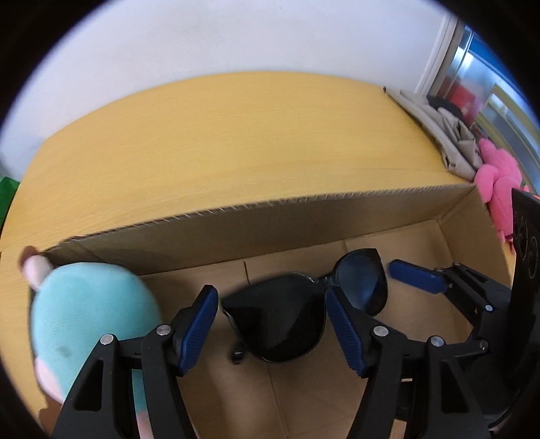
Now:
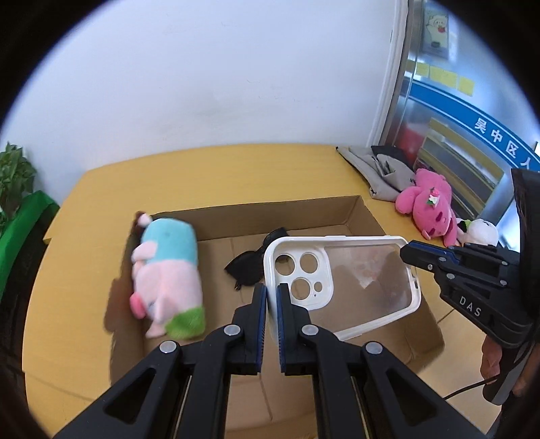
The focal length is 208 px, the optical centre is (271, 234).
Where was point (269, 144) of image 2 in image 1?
[296, 73]
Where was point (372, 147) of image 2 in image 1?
[429, 97]
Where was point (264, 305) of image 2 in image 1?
on the gripper
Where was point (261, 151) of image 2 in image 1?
[287, 81]
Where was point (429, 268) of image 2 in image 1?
moved
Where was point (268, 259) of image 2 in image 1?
moved
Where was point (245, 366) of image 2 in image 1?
on the gripper
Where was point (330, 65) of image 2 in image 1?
out of view
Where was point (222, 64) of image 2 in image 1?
out of view
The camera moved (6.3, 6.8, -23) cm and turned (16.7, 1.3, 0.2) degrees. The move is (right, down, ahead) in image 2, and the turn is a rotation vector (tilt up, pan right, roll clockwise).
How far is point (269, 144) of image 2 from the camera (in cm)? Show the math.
Same point in image 1: (296, 73)
Lens distortion: too large to triangulate
Depth by eye ≈ 77.3 cm
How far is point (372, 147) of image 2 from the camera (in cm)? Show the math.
Same point in image 1: (429, 97)
Lens distortion: too large to triangulate
Depth by eye ≈ 76.1 cm
